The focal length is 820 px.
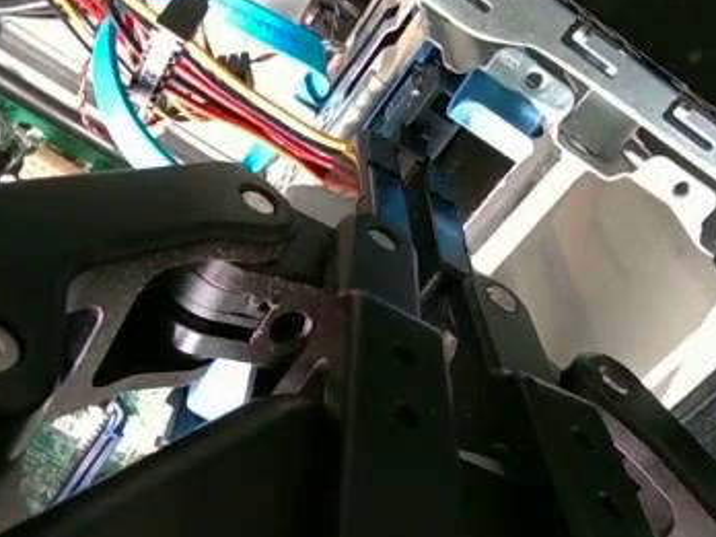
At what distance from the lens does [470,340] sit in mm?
118

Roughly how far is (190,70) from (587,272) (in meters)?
0.149

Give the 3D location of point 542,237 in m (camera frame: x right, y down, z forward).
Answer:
(0.067, -0.011, 0.301)

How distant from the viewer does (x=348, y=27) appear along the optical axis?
248 mm

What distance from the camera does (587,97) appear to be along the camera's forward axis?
15.3 centimetres

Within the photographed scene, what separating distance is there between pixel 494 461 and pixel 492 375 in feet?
0.047

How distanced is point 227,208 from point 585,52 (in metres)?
0.066

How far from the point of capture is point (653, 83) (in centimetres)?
13.4

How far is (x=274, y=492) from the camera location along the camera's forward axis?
0.256 ft

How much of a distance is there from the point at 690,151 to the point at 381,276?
0.214 feet

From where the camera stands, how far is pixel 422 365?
0.309 ft

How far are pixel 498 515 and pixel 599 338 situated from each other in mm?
152

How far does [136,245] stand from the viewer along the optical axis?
0.093 m

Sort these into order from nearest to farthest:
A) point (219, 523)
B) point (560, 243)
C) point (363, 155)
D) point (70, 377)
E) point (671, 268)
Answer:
point (219, 523) → point (70, 377) → point (363, 155) → point (671, 268) → point (560, 243)

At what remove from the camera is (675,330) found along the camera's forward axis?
18.4cm

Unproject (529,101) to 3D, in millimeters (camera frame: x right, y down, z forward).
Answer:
(31, -30, 147)

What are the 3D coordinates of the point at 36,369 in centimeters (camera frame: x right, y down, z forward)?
(-2.9, 0.9, 7.2)

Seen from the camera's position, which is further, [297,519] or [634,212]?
[634,212]

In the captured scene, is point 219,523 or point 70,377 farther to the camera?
point 70,377

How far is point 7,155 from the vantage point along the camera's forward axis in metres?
0.307

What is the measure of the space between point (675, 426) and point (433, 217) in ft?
0.165

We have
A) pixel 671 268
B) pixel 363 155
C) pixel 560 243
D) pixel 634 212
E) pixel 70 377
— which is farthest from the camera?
pixel 560 243

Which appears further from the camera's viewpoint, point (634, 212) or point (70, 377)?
point (634, 212)
